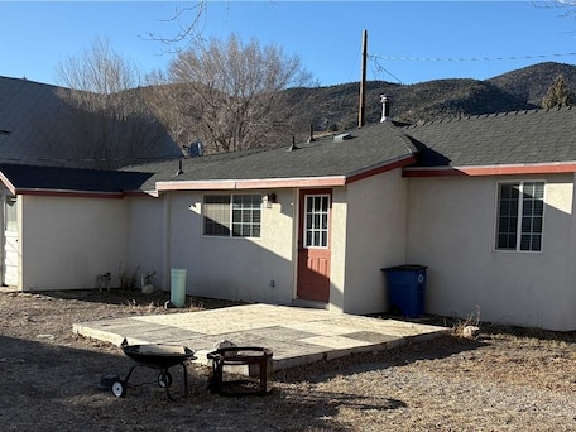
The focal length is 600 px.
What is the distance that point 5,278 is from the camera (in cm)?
1540

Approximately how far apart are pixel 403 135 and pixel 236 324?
6.00 m

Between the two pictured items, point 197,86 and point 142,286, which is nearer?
point 142,286

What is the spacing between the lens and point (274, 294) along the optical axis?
12.4 meters

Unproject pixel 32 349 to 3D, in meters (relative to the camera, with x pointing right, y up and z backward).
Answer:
(-3.47, -1.82, -8.41)

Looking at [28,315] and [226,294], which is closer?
[28,315]

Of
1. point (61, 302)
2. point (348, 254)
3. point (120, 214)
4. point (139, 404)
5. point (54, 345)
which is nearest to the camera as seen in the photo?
point (139, 404)

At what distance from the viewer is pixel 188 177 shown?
46.3ft

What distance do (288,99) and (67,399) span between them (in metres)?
32.0

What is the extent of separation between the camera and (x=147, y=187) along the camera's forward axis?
15477 mm

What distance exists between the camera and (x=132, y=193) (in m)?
15.8

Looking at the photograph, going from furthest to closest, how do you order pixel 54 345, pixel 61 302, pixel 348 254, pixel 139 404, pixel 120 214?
pixel 120 214 > pixel 61 302 > pixel 348 254 > pixel 54 345 > pixel 139 404

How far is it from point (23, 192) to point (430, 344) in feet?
33.6

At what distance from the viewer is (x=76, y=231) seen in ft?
50.4

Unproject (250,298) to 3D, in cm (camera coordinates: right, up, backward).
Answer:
(-80, -178, -1298)

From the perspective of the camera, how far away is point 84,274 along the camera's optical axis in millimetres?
15513

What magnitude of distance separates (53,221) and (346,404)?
11199mm

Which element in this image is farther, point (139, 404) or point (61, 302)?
point (61, 302)

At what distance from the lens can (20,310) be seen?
1204cm

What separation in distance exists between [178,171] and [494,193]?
28.3 feet

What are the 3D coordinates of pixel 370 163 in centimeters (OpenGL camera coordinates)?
(157, 100, -1126)

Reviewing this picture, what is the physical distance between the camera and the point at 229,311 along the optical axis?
11.1 meters

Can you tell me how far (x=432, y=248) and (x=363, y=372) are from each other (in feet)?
16.5
